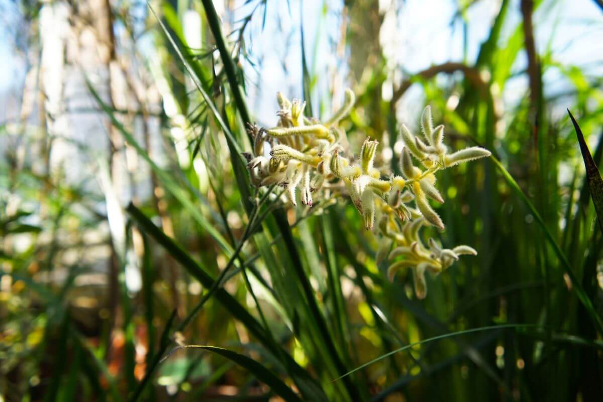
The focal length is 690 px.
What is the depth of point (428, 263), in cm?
35.1
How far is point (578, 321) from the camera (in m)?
0.43
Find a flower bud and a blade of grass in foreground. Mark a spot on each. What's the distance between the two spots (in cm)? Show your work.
Flower bud: at (299, 131), depth ~ 32.2 cm
Blade of grass in foreground: at (439, 338), depth ~ 35.6 cm
Offset in the image plane ~ 12.6 cm
Depth offset = 35.6 - 32.2 = 3.4 cm
Distance = sqrt(offset in the image plane**2 + depth offset**2) = sqrt(12.6**2 + 3.4**2) = 13.1 cm
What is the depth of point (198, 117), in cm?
39.9
